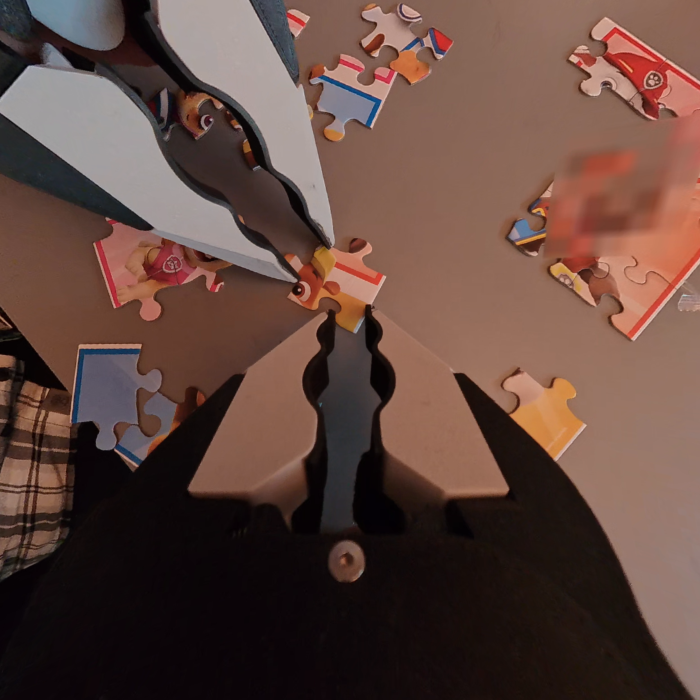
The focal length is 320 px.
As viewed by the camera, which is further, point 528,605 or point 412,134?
point 412,134

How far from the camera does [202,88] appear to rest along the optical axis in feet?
0.292

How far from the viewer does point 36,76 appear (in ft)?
0.240

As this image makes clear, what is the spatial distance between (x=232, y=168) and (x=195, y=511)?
0.550 feet

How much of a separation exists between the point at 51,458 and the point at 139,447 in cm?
19.7

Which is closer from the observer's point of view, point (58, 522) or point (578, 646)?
point (578, 646)

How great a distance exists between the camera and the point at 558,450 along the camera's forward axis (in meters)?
0.146

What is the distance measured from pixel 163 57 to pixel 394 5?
0.525ft

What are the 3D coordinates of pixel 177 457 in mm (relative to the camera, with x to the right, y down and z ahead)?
(-38, 24, 70)

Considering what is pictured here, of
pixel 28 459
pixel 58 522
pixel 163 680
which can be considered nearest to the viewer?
pixel 163 680

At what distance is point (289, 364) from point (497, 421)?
0.060 metres

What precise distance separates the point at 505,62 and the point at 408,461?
0.707 feet

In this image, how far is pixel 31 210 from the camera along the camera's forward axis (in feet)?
0.540

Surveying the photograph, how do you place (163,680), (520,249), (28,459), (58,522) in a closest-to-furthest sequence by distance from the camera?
(163,680), (520,249), (28,459), (58,522)

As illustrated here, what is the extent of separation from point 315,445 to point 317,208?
0.098 meters

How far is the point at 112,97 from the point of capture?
8.1 centimetres

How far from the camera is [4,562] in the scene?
29.5cm

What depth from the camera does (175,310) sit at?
0.518ft

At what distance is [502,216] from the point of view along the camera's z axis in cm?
15.8

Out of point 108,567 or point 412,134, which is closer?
point 108,567

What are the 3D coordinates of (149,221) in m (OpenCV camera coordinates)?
(-0.065, -0.042, 0.102)

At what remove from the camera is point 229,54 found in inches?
3.43

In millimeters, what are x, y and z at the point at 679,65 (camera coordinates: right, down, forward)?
(174, -151, 162)
